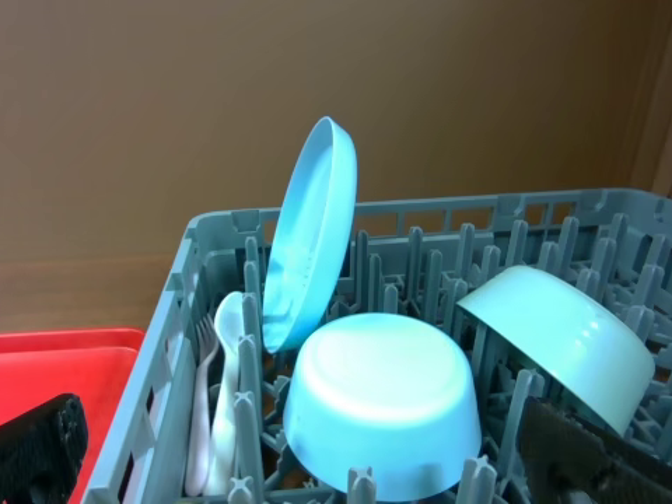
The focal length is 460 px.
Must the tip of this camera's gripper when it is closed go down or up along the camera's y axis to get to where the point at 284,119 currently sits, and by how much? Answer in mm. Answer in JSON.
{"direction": "up", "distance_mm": 200}

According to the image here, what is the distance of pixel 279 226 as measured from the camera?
1.420 feet

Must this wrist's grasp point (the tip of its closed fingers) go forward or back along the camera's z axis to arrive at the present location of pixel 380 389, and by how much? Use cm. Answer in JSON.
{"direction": "forward", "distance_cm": 15.0}

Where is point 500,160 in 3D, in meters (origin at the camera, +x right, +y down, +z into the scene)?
(0.220, -0.124, 0.629)

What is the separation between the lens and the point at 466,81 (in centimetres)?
57.8

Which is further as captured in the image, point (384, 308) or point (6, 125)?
point (6, 125)

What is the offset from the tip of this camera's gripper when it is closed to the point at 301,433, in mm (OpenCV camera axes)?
(-13, 70, 166)

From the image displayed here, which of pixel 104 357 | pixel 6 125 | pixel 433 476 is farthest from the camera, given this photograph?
pixel 6 125

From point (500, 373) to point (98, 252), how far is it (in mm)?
526

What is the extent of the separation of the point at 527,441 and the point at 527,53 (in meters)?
0.591

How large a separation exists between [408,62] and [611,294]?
34.4 cm

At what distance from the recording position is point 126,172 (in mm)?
560

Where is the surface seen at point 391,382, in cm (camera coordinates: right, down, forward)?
(2.9, 7.1, 24.9)

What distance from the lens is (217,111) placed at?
1.791 feet

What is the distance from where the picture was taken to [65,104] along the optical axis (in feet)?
1.693

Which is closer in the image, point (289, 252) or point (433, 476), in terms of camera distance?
point (433, 476)

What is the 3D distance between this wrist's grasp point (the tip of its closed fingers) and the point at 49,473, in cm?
4.8

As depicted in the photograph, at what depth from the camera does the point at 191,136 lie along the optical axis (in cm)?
55.4

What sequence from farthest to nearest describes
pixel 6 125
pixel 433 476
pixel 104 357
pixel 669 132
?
pixel 669 132 → pixel 6 125 → pixel 104 357 → pixel 433 476

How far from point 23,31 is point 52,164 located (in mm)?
151

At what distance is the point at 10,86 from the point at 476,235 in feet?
1.836

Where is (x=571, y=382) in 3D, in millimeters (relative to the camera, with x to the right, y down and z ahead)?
(122, 68, 245)

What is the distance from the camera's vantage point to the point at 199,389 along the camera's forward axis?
333mm

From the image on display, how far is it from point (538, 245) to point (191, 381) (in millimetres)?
398

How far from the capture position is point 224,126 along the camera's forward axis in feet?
1.822

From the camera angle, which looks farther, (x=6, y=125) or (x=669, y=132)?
(x=669, y=132)

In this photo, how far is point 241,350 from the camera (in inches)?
11.06
